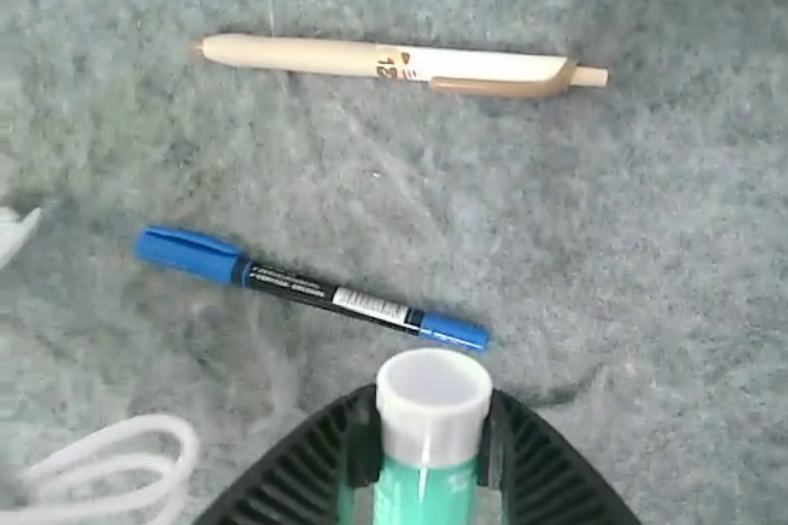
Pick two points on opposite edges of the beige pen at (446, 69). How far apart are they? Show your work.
Actual size: about 14.4 cm
Opposite edges: (201, 52), (606, 81)
Size in pixels = sqrt((606 - 201)^2 + (81 - 52)^2) = 406 px
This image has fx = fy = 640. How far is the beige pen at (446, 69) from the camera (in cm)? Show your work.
Depth = focal length * actual size / size in pixels = 640 * 14.4 / 406 = 22.7 cm
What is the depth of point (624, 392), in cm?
24.4
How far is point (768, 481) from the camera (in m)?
0.244
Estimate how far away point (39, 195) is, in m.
0.267
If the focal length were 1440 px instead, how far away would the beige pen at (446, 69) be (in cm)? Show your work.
Depth = focal length * actual size / size in pixels = 1440 * 14.4 / 406 = 51.1 cm
